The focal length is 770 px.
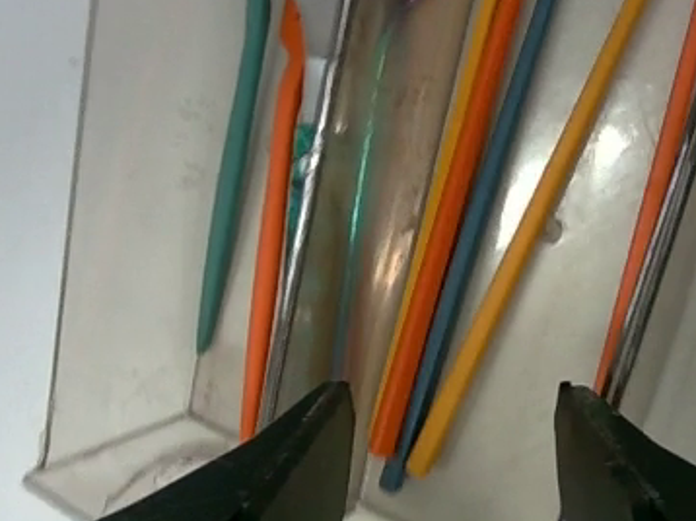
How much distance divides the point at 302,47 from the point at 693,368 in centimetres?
14.6

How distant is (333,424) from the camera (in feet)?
0.43

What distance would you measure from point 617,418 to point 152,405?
0.645ft

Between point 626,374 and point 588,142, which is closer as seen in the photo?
point 626,374

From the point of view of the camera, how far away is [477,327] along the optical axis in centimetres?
21.5

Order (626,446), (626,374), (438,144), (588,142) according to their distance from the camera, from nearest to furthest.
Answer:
(626,446) < (626,374) < (588,142) < (438,144)

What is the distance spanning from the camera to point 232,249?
0.888 feet

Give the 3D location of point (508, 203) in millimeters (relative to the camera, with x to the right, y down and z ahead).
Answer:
(45, -16, 213)

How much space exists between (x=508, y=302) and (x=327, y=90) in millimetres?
81

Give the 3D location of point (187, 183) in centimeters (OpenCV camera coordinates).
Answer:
(-5.2, -2.5, 26.2)

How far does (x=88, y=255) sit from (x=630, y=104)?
0.16m

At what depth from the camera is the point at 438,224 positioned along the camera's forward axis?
0.714 feet

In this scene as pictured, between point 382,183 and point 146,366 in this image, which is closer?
point 382,183

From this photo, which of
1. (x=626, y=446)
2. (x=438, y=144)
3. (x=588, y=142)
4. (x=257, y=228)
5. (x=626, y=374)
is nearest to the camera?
(x=626, y=446)

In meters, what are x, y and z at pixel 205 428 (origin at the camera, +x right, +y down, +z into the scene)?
(-0.051, 0.061, 0.282)

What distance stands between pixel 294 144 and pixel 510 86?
71 millimetres

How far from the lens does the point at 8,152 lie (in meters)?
0.34

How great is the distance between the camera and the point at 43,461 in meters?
0.24

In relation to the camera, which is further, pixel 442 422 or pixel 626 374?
pixel 442 422

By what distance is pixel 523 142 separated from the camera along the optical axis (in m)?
0.21

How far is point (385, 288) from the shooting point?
23.6cm

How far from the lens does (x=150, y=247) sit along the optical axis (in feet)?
0.84

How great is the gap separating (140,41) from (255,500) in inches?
6.73
